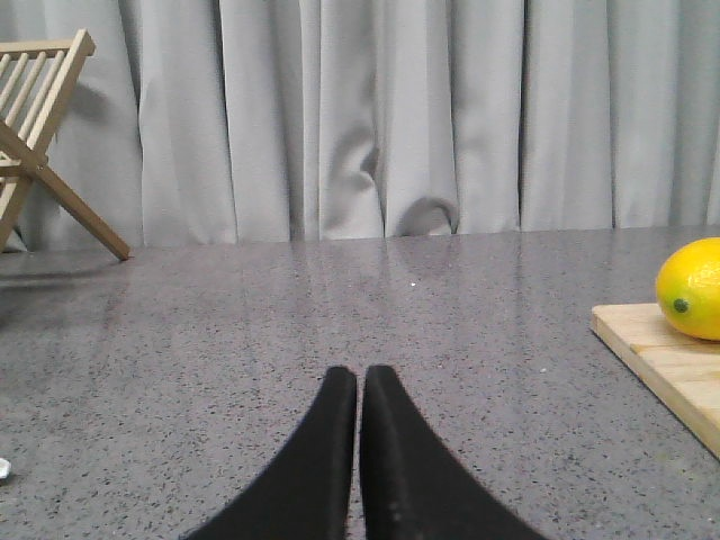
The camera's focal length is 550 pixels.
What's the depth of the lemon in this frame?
The depth is 32.9 centimetres.
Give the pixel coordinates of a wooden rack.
(39, 125)
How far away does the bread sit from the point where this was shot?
I don't see any bread in this image.
